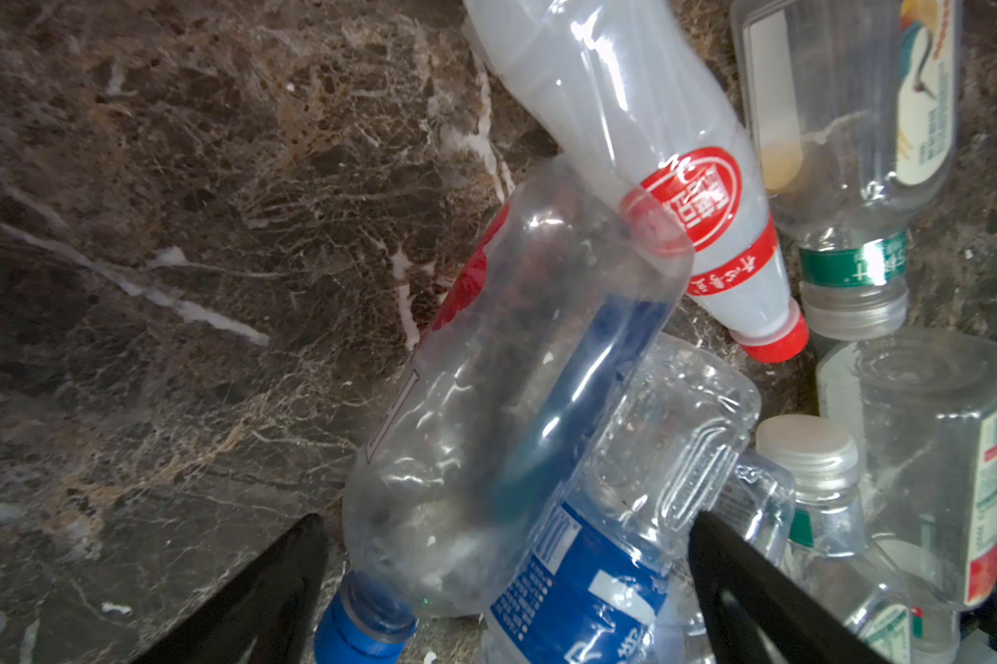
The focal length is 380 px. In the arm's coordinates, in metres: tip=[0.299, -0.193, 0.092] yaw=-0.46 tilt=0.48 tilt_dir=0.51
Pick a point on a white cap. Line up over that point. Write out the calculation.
White cap: at (811, 445)
Spot straight below the gripper: (494, 506)
Offset right in the picture ~ 0.164 m
Offset up in the picture ~ -0.014 m, after correcting for the viewing angle (in raw pixels, the point is above the landing spot)
Picture right, in the arm's axes = (cos(yaw), sin(yaw)) = (cos(-0.46), sin(-0.46)) = (0.896, -0.444)
Picture up, in the arm's axes = (-sin(yaw), cos(yaw)) = (0.444, 0.896)
Move = offset right * picture right + offset up * picture up = 0.164 * (0.896, -0.444) + (-0.014) * (0.444, 0.896) = (0.141, -0.085) m
New position = tip + move = (0.299, -0.193) + (0.141, -0.085) = (0.440, -0.278) m
Distance to move = sqrt(0.141**2 + (-0.085)**2) = 0.165 m
Already lined up (within 0.02 m)? 0.165 >= 0.02, so no
